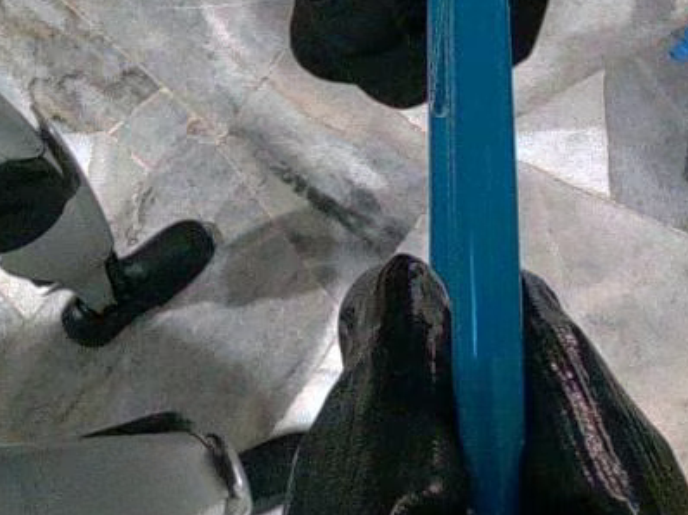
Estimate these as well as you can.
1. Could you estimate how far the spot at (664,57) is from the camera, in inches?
32.1 inches
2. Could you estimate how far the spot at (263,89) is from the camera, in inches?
33.4 inches
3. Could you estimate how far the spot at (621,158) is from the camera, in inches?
31.2 inches
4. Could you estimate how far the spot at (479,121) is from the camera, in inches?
3.3 inches
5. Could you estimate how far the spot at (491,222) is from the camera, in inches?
3.0 inches
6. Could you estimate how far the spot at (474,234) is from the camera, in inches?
2.9 inches
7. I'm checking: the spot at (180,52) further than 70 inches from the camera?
no
